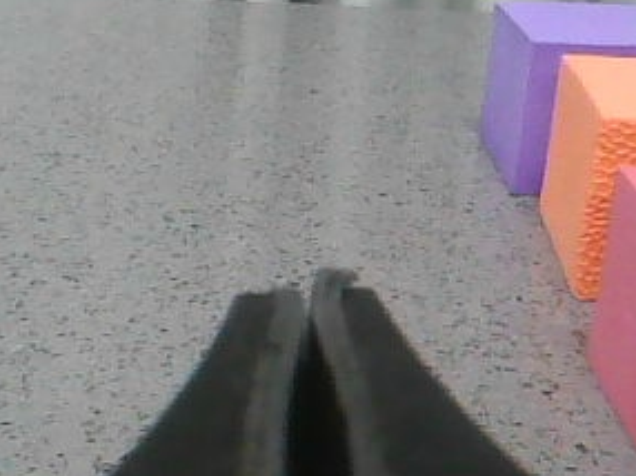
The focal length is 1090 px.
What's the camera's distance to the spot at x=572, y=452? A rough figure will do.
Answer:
I'd say 272 mm.
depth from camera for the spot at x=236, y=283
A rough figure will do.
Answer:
The depth is 335 mm.
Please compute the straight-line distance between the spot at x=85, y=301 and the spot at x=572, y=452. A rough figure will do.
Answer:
Somewhere around 141 mm.
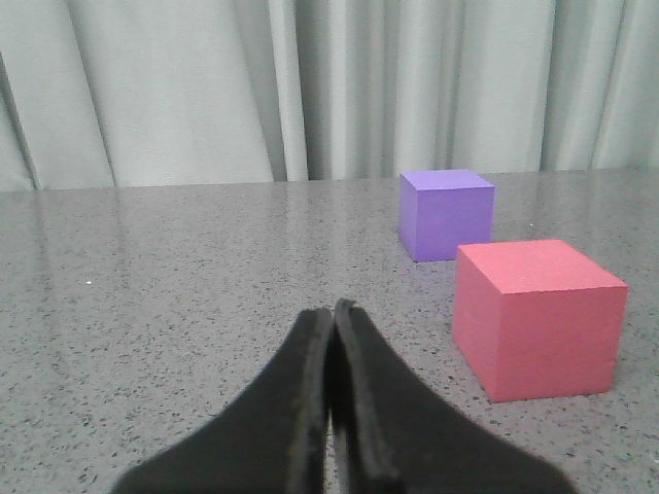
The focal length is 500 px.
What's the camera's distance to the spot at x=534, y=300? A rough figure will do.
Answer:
I'd say 228 mm.
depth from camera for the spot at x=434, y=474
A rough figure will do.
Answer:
The depth is 57 mm.
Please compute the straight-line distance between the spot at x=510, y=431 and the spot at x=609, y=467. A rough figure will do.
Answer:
Somewhere around 39 mm.
